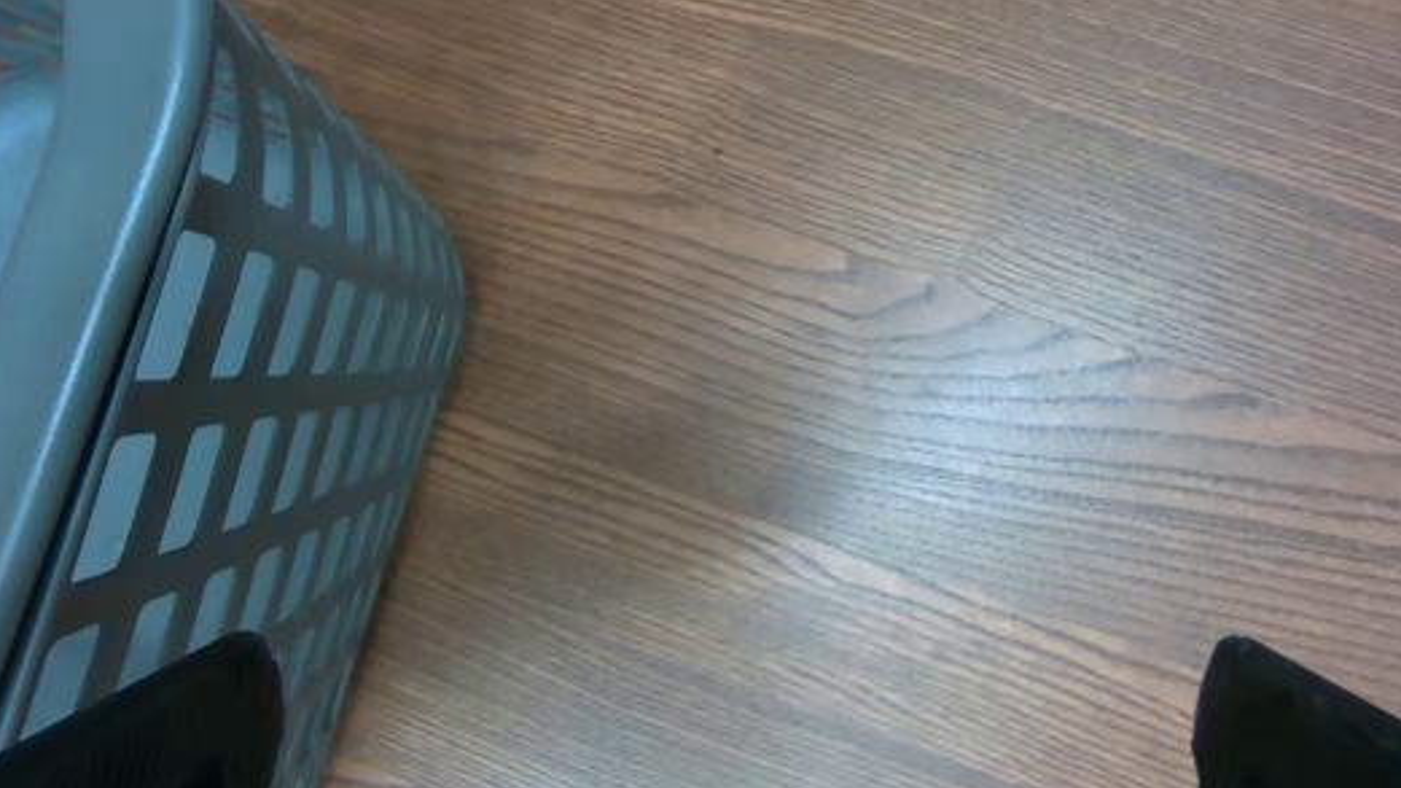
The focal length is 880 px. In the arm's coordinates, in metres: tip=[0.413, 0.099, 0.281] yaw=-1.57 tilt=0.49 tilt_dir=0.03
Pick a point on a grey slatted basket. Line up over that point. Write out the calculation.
Grey slatted basket: at (159, 404)
Where the gripper would land: (735, 478)
Offset right in the picture ~ -0.106 m
Offset up in the picture ~ 0.031 m
Picture right, in the arm's axes = (cos(yaw), sin(yaw)) = (cos(-1.57), sin(-1.57)) = (0.001, -1.000)
Picture up, in the arm's axes = (-sin(yaw), cos(yaw)) = (1.000, 0.001)
Move = offset right * picture right + offset up * picture up = -0.106 * (0.001, -1.000) + 0.031 * (1.000, 0.001) = (0.031, 0.106) m
New position = tip + move = (0.413, 0.099) + (0.031, 0.106) = (0.444, 0.205) m
Distance to move = sqrt(0.031**2 + 0.106**2) = 0.110 m
Lined up to begin with (within 0.02 m)? 0.110 >= 0.02, so no
